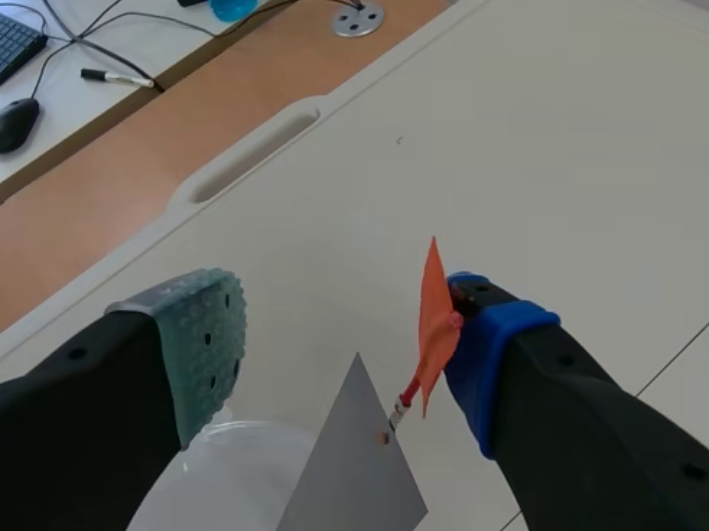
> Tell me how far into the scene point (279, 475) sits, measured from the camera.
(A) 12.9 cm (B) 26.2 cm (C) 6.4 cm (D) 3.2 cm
(B)
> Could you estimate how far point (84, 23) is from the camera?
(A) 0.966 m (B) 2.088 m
(A)
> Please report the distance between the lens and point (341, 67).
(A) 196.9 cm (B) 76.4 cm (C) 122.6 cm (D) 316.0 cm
(B)
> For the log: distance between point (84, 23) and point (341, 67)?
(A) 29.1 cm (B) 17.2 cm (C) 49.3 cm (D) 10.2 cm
(C)
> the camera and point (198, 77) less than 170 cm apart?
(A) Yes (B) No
(A)
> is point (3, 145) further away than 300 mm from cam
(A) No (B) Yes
(B)
